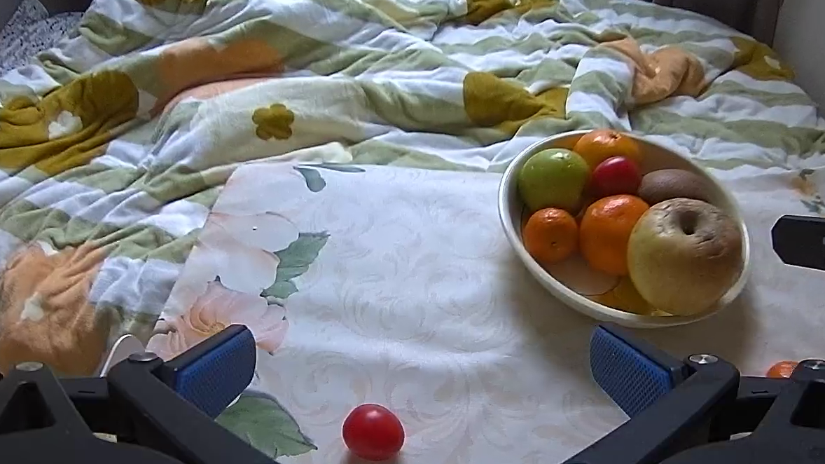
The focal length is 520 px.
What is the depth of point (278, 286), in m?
0.345
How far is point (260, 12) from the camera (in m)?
0.858
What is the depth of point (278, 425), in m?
0.272
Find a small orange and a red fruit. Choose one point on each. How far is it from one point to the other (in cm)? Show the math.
Small orange: at (611, 218), depth ≈ 32.6 cm
Red fruit: at (618, 174), depth ≈ 34.9 cm
Gap in the image plane ≈ 3.4 cm
Depth gap = 34.9 − 32.6 = 2.3 cm
Total distance = √(gap in the image plane² + depth gap²) = √(3.4² + 2.3²) = 4.1 cm
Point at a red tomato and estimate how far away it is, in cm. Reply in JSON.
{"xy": [373, 430], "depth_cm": 25.0}
